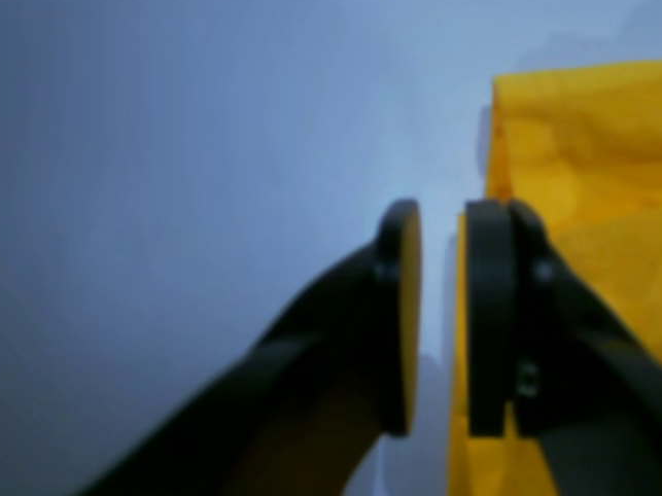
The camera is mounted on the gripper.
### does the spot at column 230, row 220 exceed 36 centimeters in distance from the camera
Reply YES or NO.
NO

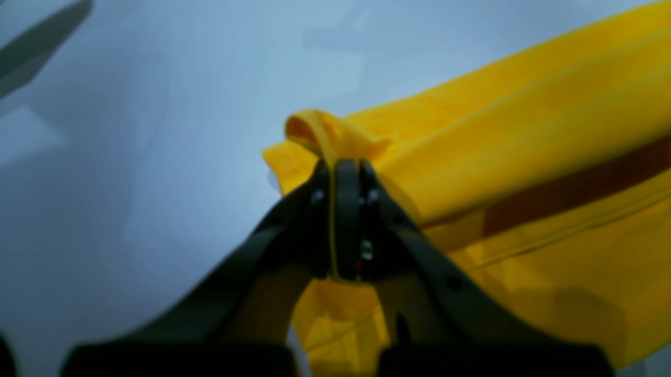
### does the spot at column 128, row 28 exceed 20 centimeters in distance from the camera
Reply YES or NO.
YES

